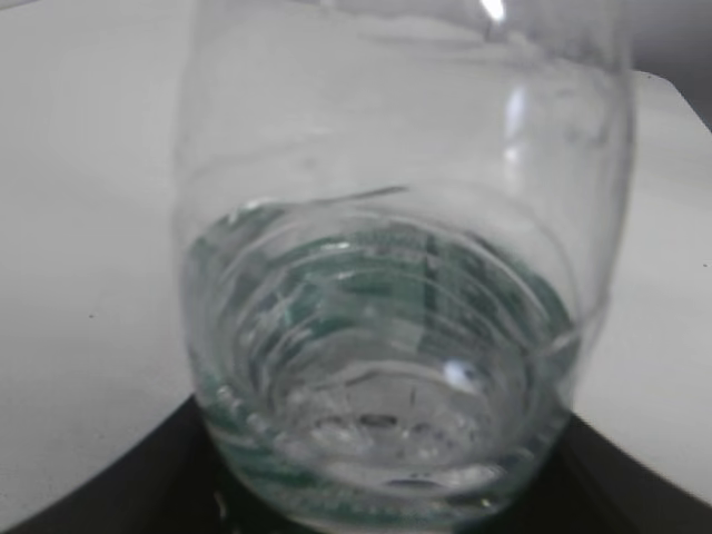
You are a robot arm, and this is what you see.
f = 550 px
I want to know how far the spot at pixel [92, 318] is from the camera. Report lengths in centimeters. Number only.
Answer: 19.0
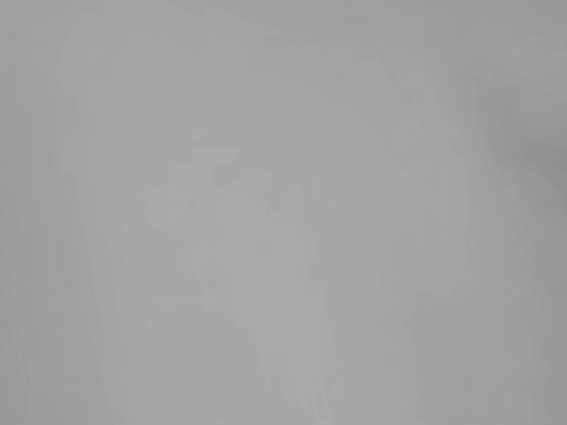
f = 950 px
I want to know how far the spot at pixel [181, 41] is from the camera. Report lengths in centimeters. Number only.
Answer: 56.9
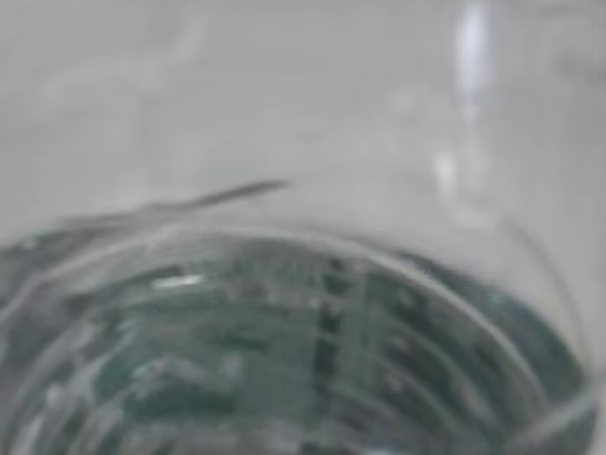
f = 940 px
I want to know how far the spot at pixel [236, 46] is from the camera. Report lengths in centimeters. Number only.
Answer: 35.2
